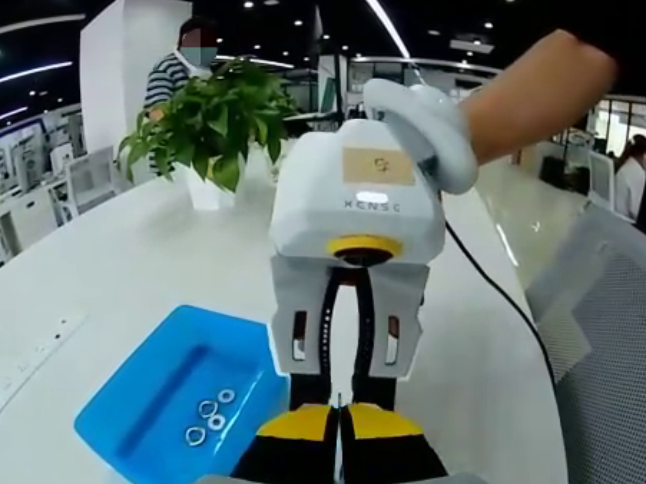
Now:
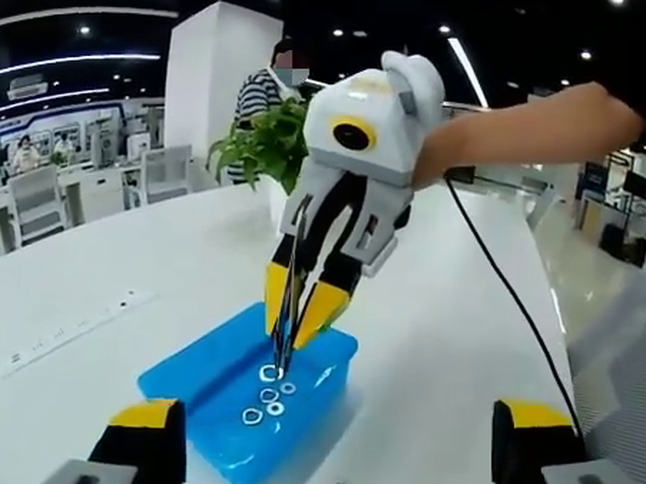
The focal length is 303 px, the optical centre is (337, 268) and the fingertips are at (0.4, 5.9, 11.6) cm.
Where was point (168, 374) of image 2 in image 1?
[104, 407]
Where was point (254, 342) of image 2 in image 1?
[186, 351]
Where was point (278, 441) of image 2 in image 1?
[222, 458]
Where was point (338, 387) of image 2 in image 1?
[277, 384]
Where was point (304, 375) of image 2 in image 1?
[241, 377]
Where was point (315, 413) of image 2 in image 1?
[256, 419]
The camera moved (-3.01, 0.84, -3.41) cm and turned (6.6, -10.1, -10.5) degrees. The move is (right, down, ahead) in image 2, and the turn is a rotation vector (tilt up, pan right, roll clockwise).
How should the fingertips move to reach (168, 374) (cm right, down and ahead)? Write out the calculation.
Same point in image 1: (104, 407)
Lens distortion: too large to triangulate
Estimated depth ≈ 22.1 cm
Right of the camera ≈ -14.6 cm
Down from the camera ≈ 9.1 cm
Offset = (right, down, depth) − fingertips = (-14.6, 9.1, 22.1) − (0.4, 5.9, 11.6) = (-15.0, 3.2, 10.5) cm
Between the fingers? no
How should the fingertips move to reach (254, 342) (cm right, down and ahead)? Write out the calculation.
Same point in image 1: (186, 351)
Lens distortion: too large to triangulate
Estimated depth ≈ 31.6 cm
Right of the camera ≈ -9.1 cm
Down from the camera ≈ 8.1 cm
Offset = (right, down, depth) − fingertips = (-9.1, 8.1, 31.6) − (0.4, 5.9, 11.6) = (-9.5, 2.2, 20.0) cm
Between the fingers? no
